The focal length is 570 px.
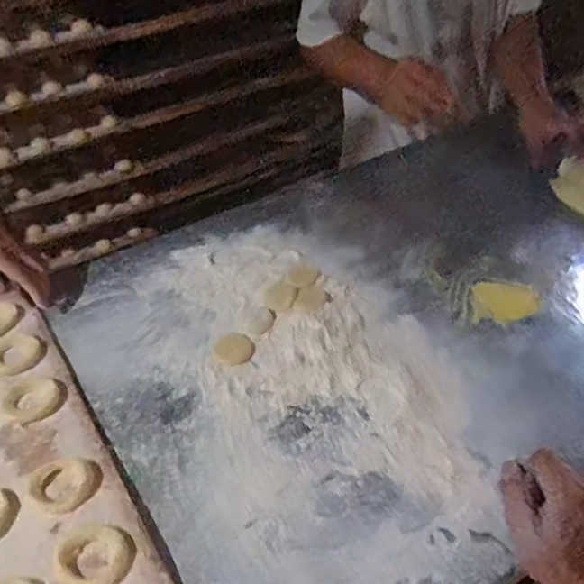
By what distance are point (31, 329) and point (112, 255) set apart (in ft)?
0.58

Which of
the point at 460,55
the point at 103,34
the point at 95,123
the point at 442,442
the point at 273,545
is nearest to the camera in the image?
the point at 273,545

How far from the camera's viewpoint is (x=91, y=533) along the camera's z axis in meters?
0.52

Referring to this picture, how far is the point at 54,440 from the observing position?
0.59 metres

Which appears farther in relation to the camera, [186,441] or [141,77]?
[141,77]

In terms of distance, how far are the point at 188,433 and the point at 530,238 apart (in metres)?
0.56

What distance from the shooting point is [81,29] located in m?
1.49

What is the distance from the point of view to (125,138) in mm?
1757

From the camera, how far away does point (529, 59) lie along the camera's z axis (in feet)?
3.48

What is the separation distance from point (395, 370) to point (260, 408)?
0.520ft

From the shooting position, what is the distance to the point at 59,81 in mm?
1584

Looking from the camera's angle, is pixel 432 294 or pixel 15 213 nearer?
pixel 432 294

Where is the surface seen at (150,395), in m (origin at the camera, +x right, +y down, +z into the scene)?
(-0.163, 0.118, 0.650)

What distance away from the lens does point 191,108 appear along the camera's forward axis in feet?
5.45

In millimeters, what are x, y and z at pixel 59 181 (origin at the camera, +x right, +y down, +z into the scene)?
(-710, -338, 1734)

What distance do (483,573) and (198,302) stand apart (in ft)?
1.50

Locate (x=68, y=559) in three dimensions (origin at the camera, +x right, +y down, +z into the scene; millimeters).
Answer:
(-197, 236, 501)

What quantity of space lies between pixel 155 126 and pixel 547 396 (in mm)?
1448

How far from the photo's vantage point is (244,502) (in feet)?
1.78

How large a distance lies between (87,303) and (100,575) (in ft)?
1.23

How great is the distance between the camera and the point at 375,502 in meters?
0.54

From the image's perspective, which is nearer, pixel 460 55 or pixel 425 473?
pixel 425 473

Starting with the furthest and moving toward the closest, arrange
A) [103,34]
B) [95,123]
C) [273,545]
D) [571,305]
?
[95,123], [103,34], [571,305], [273,545]
